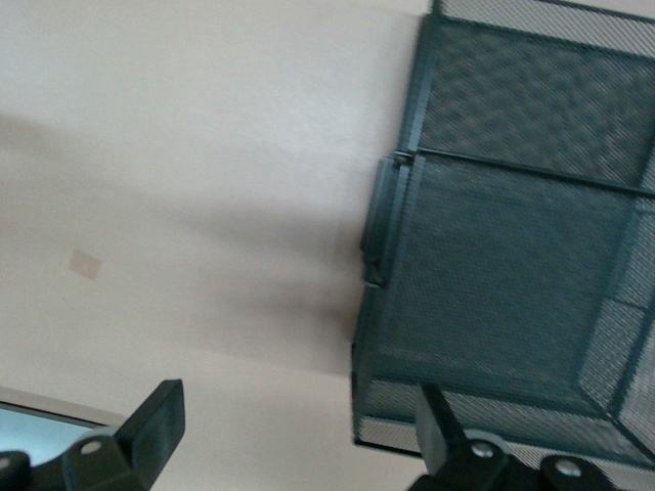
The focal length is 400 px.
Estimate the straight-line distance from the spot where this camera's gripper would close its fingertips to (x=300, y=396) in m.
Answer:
0.285

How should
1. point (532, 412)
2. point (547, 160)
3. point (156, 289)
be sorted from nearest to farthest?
point (532, 412)
point (547, 160)
point (156, 289)

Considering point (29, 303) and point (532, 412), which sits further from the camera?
point (29, 303)

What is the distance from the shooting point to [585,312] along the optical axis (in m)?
0.403

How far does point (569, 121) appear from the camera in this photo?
374 millimetres

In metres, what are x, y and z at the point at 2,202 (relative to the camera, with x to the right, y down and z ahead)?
(-0.331, -0.046, 0.396)

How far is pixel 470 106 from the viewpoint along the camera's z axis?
1.226 feet

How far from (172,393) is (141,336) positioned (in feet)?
1.049

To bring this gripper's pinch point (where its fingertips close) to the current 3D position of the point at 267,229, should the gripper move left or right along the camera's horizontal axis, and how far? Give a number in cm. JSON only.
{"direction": "left", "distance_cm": 5.2}

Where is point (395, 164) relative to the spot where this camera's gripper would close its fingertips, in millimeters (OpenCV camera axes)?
(54, -114, 96)

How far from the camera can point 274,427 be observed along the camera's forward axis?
0.436m

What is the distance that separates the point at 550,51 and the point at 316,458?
47.9cm

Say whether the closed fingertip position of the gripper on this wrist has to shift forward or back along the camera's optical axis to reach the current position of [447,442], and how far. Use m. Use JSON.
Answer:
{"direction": "back", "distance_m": 0.051}

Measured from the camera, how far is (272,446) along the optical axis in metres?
0.440

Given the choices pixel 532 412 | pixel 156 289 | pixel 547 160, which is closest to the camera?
pixel 532 412

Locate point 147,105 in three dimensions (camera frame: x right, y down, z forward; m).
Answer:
(-0.176, -0.136, 0.379)

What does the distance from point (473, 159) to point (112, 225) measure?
34.9cm

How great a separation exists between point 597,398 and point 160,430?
0.414m

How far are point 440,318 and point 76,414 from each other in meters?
0.412

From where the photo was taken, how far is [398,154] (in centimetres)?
25.7

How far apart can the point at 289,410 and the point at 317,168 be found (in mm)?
262

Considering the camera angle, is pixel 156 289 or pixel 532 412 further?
pixel 156 289

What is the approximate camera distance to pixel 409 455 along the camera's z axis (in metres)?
0.264

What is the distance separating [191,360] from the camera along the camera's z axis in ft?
1.390

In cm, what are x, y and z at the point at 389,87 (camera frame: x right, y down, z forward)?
(5.6, -15.1, 37.4)

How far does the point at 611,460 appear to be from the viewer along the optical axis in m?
0.290
